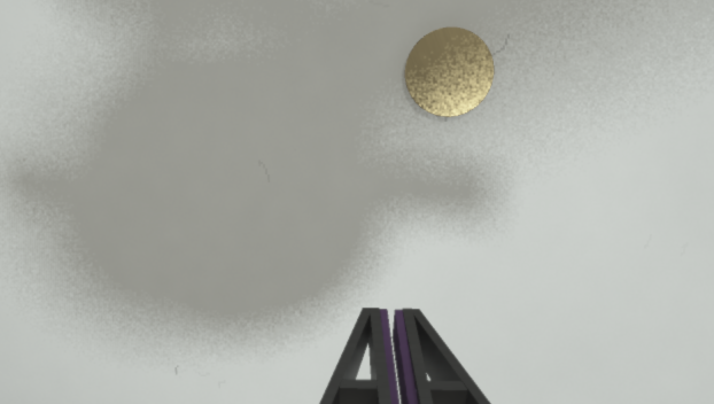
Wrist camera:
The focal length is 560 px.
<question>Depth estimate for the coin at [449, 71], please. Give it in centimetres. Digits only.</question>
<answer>16.1</answer>
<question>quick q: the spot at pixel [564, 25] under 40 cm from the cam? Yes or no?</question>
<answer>yes</answer>
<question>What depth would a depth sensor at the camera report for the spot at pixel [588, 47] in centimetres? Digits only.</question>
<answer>16.2</answer>
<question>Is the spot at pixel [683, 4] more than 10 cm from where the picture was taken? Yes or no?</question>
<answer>yes</answer>
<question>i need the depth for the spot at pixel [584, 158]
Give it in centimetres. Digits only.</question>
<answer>16.9</answer>
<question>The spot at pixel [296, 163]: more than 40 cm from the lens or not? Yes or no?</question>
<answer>no</answer>
